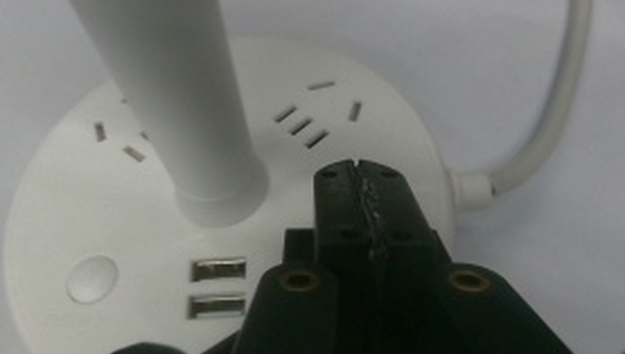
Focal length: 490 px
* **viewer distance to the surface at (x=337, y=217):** 8 centimeters
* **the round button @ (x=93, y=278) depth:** 12 centimeters
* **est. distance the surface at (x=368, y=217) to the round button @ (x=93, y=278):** 7 centimeters
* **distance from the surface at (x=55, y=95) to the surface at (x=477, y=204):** 16 centimeters
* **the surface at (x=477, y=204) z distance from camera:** 13 centimeters
